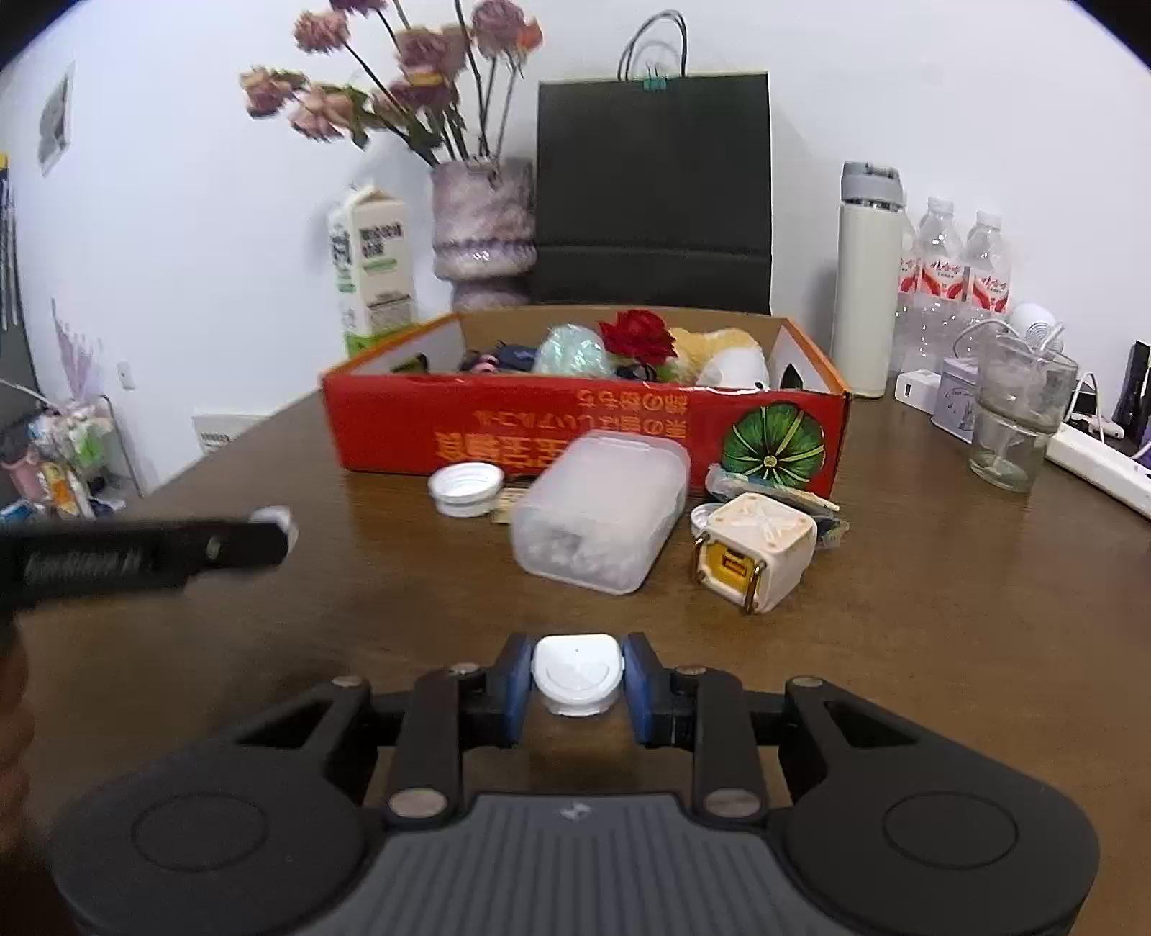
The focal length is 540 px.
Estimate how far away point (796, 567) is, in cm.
22.6
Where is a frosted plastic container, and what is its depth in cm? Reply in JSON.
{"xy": [600, 512], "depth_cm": 23.4}
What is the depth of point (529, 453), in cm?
31.4
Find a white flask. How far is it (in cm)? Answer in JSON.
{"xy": [866, 281], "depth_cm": 41.5}
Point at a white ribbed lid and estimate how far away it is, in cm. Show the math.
Pixel: (465, 488)
Edges: (429, 493), (503, 487)
Apparent size = √((503 − 429)² + (493 − 487)²) = 74 px
Physical size ≈ 4.3 cm
Depth = focal length × physical size ÷ apparent size = 540 × 4.3 ÷ 74 = 31.4 cm
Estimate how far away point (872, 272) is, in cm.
40.8
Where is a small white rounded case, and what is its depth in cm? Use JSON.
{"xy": [577, 674], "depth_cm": 12.3}
